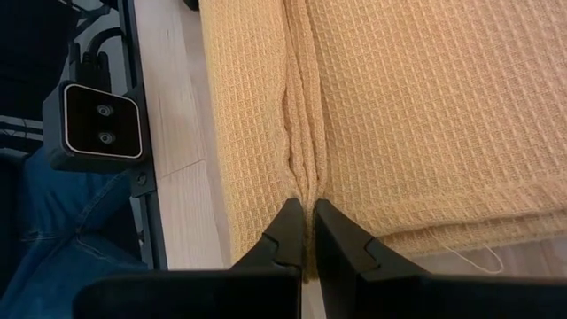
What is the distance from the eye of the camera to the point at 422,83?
0.12 metres

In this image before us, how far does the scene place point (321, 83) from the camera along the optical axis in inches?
5.23

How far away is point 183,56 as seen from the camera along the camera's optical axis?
18.9 cm

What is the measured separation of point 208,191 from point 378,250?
0.396ft

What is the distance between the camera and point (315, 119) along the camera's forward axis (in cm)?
12.5

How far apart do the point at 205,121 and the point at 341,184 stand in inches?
3.78

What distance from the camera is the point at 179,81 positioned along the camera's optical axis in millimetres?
188

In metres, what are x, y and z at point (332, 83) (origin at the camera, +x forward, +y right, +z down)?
(0.131, 0.022, -0.035)

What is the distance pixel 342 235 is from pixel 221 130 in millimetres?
85

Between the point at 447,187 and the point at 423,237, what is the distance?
0.02 meters

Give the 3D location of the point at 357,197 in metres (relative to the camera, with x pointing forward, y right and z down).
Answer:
(0.118, 0.030, 0.015)

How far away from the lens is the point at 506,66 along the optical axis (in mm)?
105

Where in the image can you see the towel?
(425, 105)

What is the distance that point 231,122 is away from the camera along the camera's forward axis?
137 millimetres

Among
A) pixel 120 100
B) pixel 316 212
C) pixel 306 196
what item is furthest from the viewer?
pixel 120 100

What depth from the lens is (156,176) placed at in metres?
0.19

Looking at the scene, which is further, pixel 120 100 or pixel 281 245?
pixel 120 100

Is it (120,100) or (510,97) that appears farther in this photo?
(120,100)
